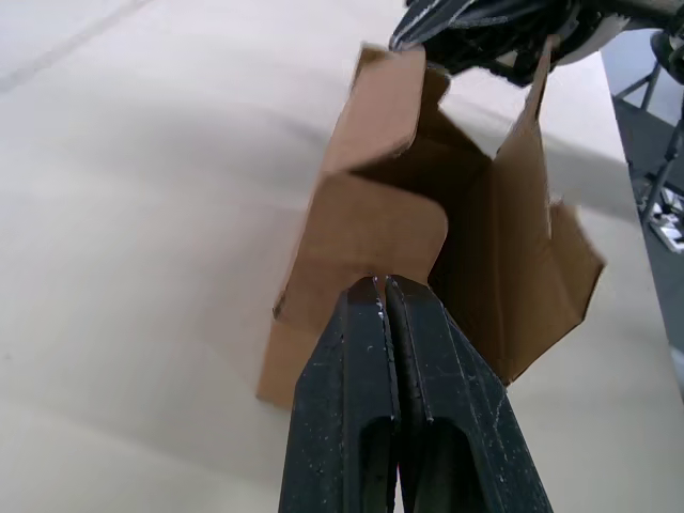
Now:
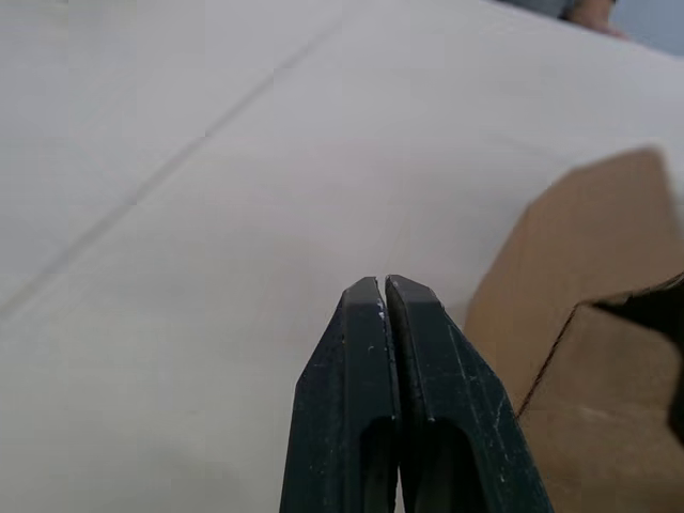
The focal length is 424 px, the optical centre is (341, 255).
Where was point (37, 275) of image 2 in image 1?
out of view
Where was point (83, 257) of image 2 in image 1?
out of view
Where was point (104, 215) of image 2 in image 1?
out of view
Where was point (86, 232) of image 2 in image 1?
out of view
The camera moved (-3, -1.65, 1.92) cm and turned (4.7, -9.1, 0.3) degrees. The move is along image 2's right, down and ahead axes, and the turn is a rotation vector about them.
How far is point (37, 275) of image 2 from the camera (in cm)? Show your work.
Match in image 1: out of view, so can't triangulate
Estimated depth: about 18.3 cm
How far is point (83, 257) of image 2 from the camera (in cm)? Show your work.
Match in image 1: out of view, so can't triangulate
Estimated depth: about 19.3 cm
